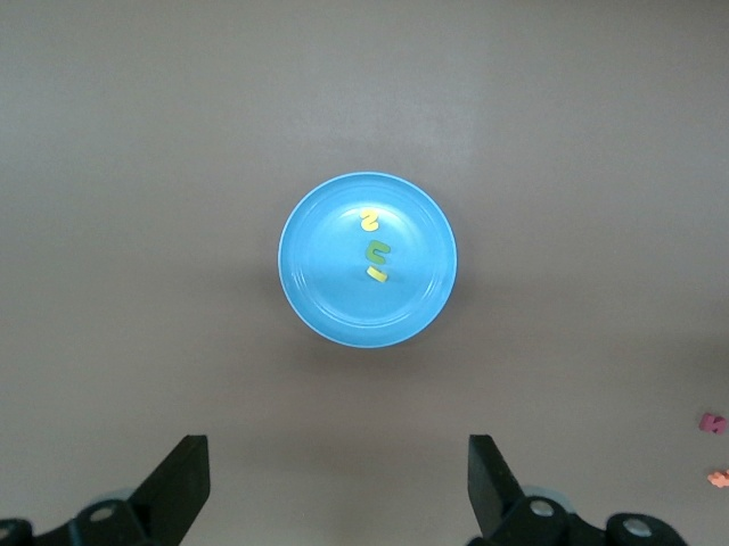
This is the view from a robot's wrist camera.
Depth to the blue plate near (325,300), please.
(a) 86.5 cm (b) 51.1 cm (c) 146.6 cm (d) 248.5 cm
(b)
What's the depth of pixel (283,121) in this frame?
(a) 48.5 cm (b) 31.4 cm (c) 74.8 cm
(a)
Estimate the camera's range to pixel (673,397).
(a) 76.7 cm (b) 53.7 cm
(b)
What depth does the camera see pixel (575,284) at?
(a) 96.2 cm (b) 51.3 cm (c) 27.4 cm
(b)
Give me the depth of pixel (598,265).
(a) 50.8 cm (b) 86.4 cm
(a)
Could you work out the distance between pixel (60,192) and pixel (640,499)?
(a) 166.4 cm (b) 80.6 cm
(b)
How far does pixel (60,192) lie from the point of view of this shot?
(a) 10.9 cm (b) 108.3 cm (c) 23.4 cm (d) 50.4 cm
(d)
